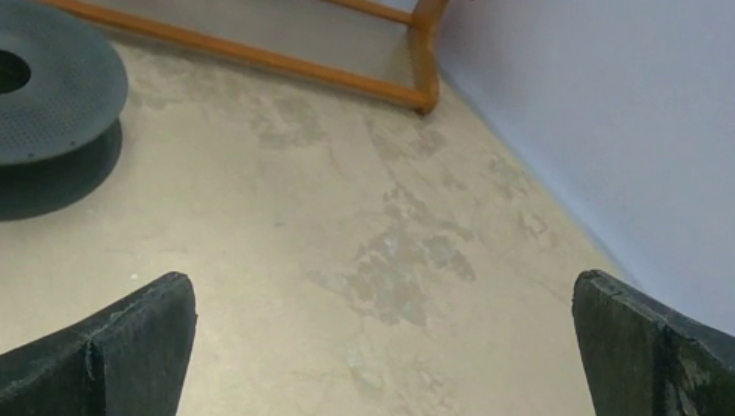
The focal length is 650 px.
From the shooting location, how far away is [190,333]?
147 mm

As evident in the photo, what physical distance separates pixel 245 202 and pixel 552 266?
32.6cm

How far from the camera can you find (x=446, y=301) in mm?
599

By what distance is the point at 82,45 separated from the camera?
0.554m

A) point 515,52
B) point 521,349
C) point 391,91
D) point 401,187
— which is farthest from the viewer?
point 515,52

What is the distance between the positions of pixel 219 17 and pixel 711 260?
608 mm

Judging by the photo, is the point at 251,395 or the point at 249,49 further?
the point at 249,49

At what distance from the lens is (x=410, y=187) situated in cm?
68.5

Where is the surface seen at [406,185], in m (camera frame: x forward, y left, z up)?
(0.685, -0.041, 0.024)

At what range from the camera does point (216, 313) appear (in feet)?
1.683

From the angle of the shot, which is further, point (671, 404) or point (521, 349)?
point (521, 349)

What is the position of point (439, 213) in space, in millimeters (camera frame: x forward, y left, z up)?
(674, -75, -6)

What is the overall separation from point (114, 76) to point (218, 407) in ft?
0.933

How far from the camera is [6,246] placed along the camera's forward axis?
1.605ft

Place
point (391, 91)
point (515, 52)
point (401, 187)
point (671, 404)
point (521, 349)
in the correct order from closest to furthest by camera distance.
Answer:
1. point (671, 404)
2. point (521, 349)
3. point (401, 187)
4. point (391, 91)
5. point (515, 52)

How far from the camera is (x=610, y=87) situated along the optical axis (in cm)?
70.9

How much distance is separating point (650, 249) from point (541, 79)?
0.236 m

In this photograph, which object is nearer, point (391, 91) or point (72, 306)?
point (72, 306)

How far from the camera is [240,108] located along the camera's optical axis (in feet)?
2.214

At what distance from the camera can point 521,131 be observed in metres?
0.810

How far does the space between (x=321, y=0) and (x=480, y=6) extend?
208 millimetres

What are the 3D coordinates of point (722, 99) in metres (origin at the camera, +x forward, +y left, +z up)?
(0.621, -0.348, 0.107)
